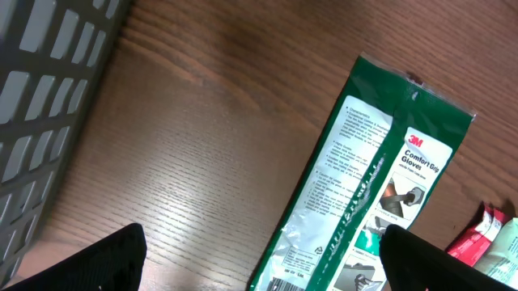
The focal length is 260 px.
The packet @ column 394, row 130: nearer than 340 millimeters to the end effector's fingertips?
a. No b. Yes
b
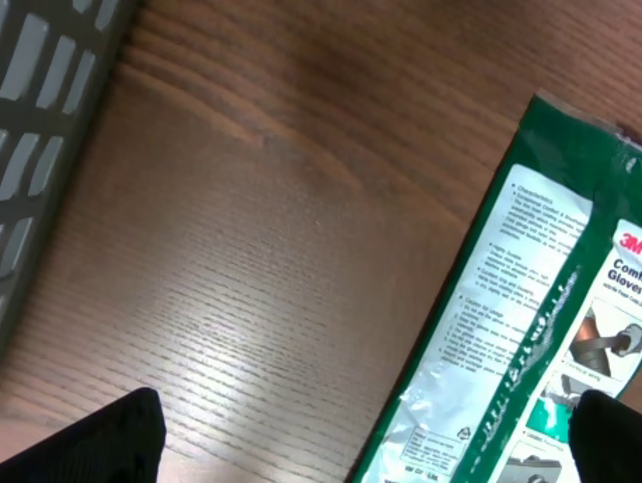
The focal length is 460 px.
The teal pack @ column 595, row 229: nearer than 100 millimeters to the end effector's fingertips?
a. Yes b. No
b
